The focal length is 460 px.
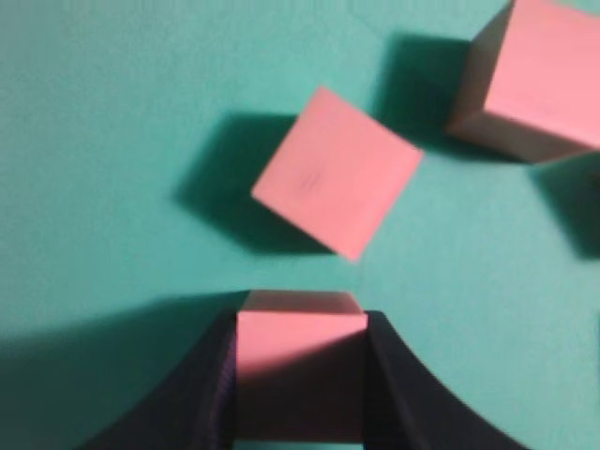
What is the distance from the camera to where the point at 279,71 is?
0.462 ft

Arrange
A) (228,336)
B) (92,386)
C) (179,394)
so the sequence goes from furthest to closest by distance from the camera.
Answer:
(92,386), (228,336), (179,394)

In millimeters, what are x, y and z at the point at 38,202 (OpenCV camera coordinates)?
(-77, -2, 136)

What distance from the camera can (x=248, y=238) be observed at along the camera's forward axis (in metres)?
0.137

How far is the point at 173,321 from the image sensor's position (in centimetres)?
13.5

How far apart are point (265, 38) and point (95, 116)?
0.185 feet

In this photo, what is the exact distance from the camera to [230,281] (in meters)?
0.136

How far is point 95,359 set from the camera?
0.440 feet

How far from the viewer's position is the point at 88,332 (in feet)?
0.441

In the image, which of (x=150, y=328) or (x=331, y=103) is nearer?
(x=331, y=103)

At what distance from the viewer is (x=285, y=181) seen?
0.354 feet

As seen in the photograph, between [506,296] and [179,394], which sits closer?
[179,394]

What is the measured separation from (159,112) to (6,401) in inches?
3.73

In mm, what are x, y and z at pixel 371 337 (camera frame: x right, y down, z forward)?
(15, 29, 102)

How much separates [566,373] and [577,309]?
0.063 feet

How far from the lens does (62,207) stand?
0.136 m

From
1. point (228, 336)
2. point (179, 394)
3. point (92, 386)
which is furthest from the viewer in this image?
point (92, 386)

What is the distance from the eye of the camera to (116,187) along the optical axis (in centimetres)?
13.7

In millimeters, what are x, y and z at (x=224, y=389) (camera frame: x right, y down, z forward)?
(-16, 37, 94)

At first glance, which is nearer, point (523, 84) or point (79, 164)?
point (523, 84)

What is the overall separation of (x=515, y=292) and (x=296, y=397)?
7.6 cm

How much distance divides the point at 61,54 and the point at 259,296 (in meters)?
0.094

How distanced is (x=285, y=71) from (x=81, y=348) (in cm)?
10.1
